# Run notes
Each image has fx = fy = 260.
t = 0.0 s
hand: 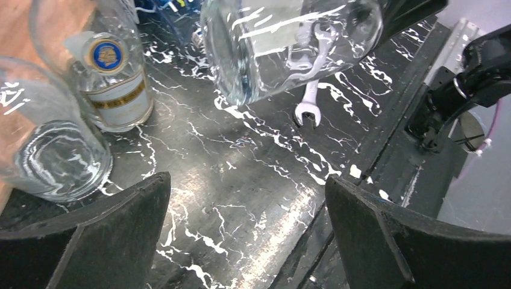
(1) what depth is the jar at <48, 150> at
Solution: About 21 centimeters
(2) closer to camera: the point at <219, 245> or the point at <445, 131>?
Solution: The point at <219, 245>
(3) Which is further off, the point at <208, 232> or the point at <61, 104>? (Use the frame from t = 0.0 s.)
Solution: The point at <208, 232>
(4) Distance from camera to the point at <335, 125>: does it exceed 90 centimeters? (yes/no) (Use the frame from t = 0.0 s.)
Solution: No
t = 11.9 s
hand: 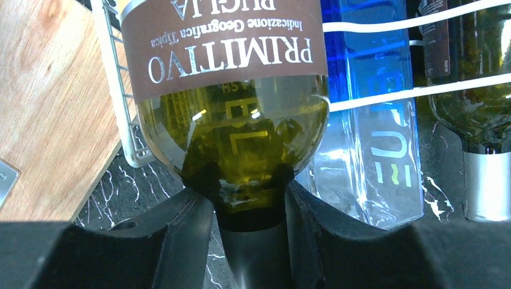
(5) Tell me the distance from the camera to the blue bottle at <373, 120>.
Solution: About 17 centimeters
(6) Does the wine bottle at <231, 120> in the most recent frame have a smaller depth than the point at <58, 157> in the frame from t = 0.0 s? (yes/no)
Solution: Yes
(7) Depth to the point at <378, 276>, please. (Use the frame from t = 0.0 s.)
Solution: About 9 centimeters
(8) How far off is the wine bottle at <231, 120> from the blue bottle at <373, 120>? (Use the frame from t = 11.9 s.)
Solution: About 13 centimeters
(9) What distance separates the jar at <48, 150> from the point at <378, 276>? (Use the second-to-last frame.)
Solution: About 25 centimeters
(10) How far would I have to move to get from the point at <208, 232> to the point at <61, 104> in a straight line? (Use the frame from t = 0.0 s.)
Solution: About 21 centimeters
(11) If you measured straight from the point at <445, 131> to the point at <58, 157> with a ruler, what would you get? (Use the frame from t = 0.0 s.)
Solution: About 57 centimeters
